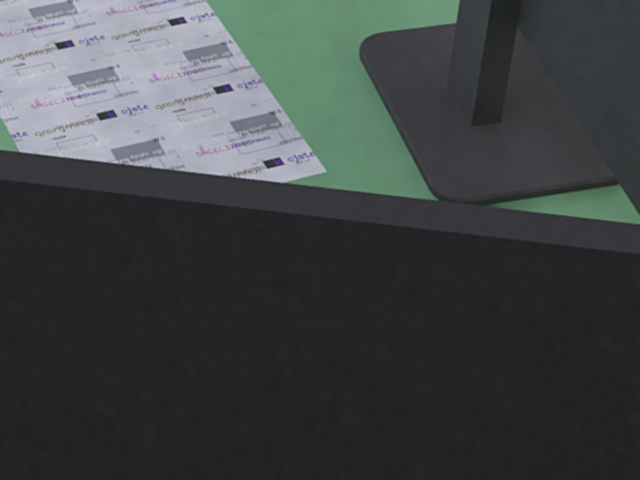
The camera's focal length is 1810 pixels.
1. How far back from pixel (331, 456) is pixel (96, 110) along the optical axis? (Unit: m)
About 0.53 metres.
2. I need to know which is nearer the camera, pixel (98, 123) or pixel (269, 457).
Pixel (269, 457).
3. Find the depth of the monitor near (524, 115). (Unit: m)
About 1.44 metres.
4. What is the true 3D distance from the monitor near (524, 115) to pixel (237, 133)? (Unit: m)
About 0.23 metres.
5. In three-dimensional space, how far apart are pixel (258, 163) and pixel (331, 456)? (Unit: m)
About 0.52 metres.
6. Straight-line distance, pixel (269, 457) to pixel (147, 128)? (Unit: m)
About 0.56 metres.
